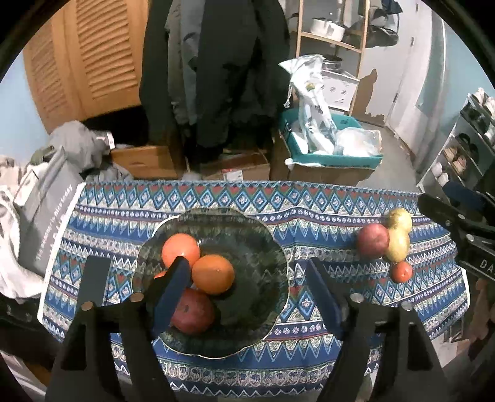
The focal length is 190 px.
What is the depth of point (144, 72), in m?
0.400
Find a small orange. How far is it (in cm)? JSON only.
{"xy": [212, 272], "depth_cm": 25.7}
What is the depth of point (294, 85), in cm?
43.0
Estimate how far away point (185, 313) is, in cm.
21.5
